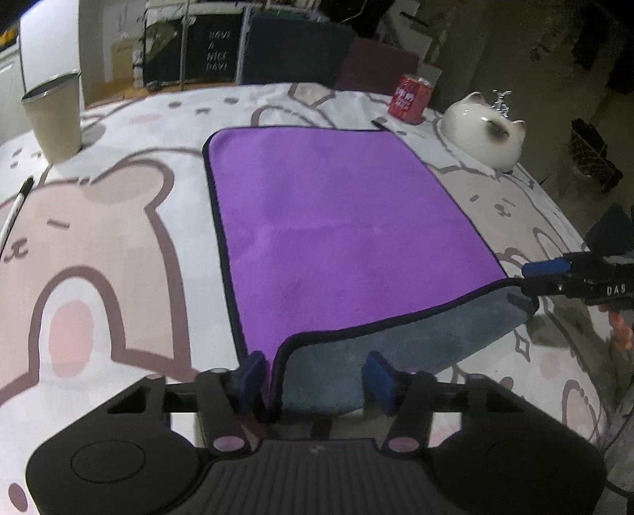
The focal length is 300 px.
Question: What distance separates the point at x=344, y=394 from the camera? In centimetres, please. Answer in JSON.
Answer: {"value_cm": 17.3}

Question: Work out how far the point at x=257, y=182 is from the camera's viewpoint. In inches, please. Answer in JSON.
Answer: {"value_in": 10.5}

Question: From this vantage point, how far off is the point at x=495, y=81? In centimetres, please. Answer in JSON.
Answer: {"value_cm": 187.8}

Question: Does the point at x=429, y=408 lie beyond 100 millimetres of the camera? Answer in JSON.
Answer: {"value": false}

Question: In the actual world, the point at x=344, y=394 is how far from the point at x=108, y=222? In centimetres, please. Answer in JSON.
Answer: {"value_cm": 23.7}

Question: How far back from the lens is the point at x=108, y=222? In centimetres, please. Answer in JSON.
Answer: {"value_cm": 20.8}

